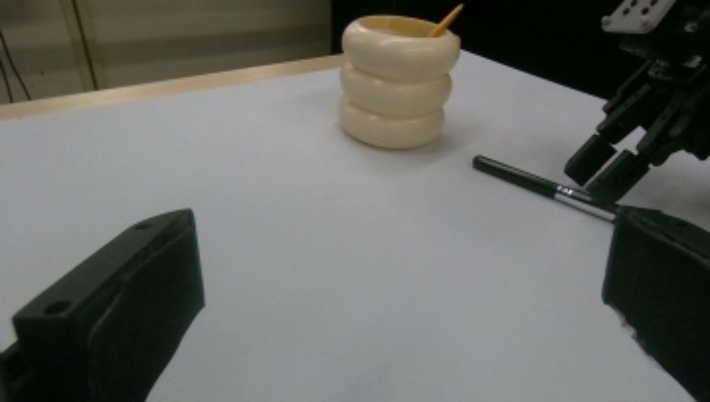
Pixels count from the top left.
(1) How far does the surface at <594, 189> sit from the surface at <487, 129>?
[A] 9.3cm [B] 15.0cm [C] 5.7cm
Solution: [B]
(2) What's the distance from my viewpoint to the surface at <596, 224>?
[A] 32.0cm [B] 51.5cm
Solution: [A]
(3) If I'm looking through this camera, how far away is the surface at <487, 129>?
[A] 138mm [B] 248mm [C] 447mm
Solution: [C]
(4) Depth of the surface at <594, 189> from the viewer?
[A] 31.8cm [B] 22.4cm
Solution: [A]
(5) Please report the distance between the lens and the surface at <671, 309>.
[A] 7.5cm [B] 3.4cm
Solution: [A]
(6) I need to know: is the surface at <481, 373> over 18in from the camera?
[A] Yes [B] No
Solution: [B]
